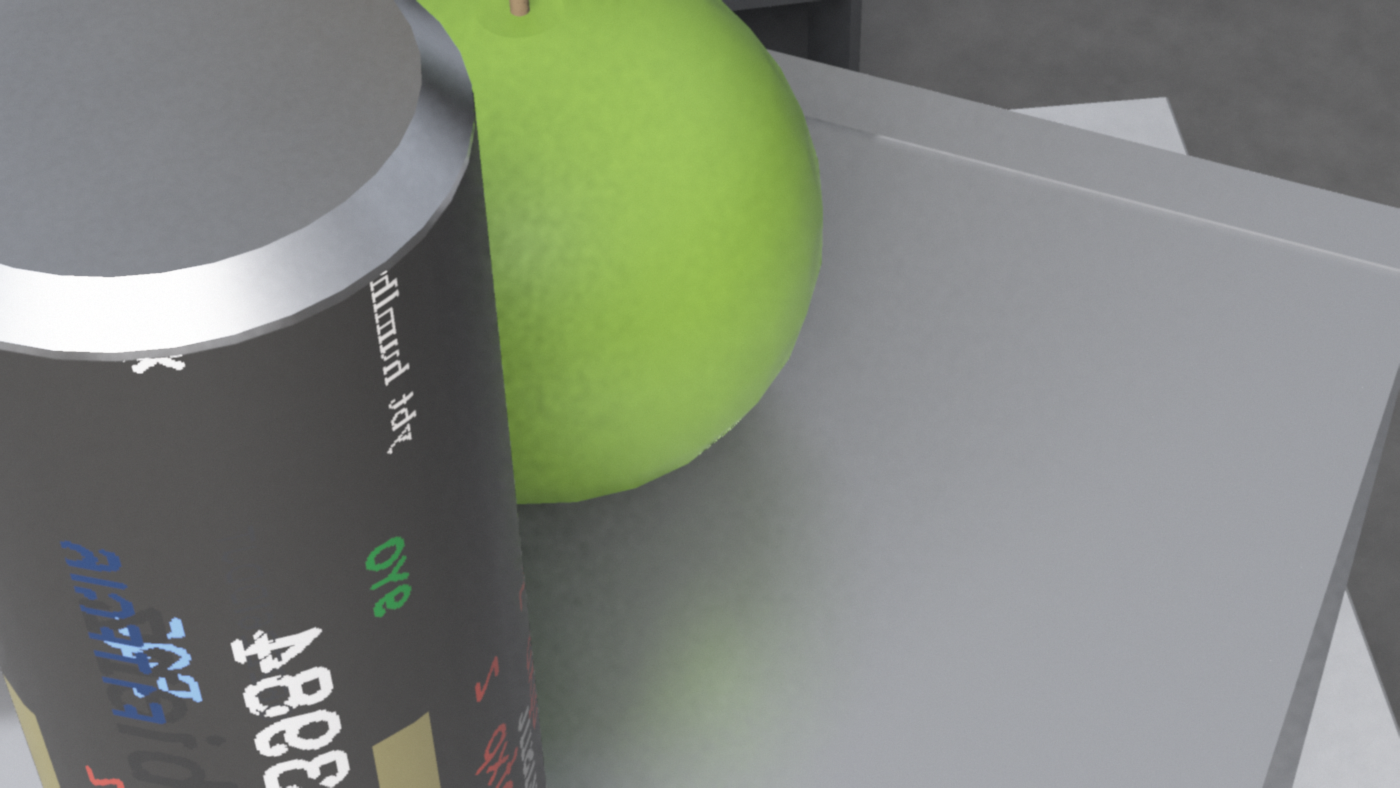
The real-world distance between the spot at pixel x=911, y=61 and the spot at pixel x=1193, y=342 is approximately 223 cm.
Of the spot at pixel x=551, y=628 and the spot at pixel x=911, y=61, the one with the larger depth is the spot at pixel x=911, y=61.
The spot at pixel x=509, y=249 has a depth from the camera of 30 cm.
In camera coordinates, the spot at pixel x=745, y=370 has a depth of 32 cm.
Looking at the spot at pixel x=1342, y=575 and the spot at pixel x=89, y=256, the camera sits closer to the spot at pixel x=89, y=256.
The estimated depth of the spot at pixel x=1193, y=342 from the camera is 37 cm.
